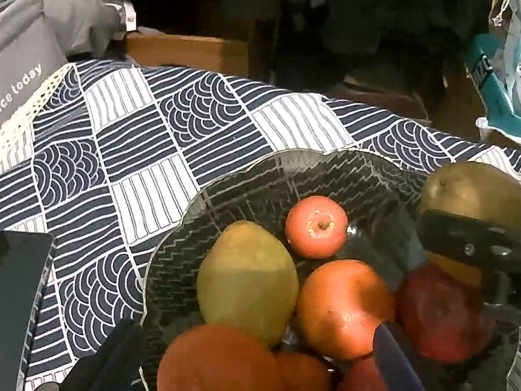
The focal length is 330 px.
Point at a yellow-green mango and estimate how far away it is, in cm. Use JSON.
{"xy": [246, 282], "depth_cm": 18.2}
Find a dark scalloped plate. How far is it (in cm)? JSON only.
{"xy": [174, 247], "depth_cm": 21.0}
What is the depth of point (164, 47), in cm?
68.6
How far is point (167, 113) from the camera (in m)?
0.311
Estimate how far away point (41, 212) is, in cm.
26.1
